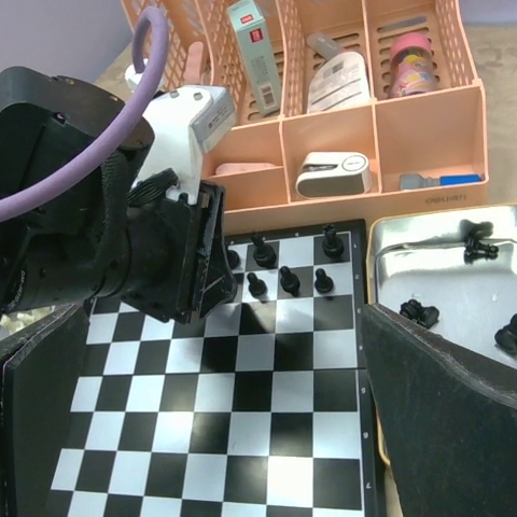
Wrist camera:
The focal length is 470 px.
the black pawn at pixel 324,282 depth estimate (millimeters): 386
